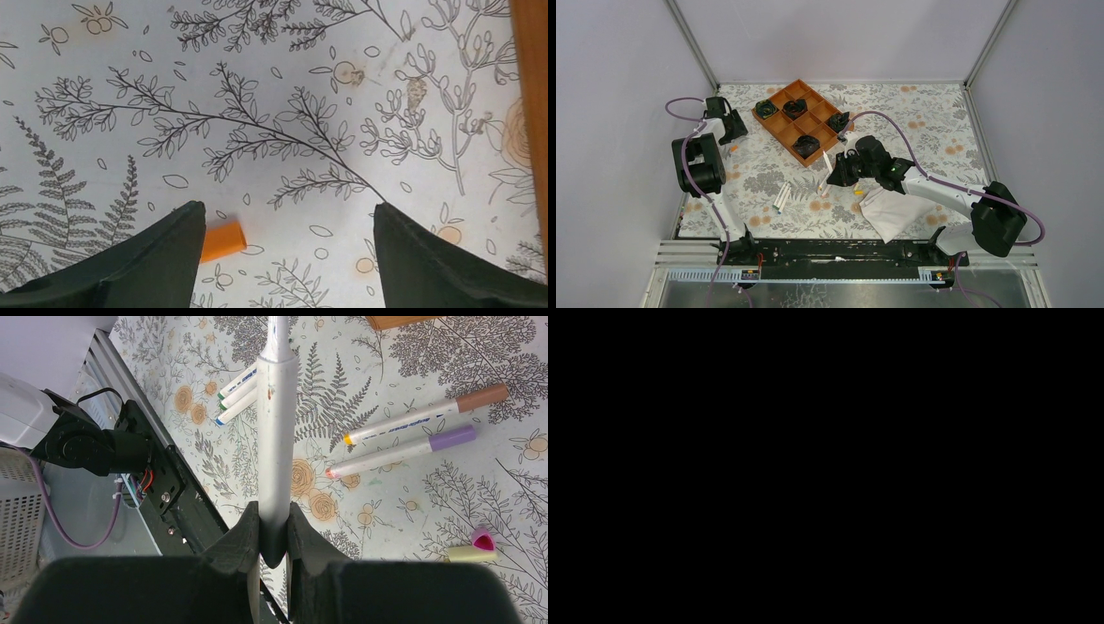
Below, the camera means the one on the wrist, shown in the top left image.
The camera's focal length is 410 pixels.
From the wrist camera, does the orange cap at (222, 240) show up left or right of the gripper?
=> Left.
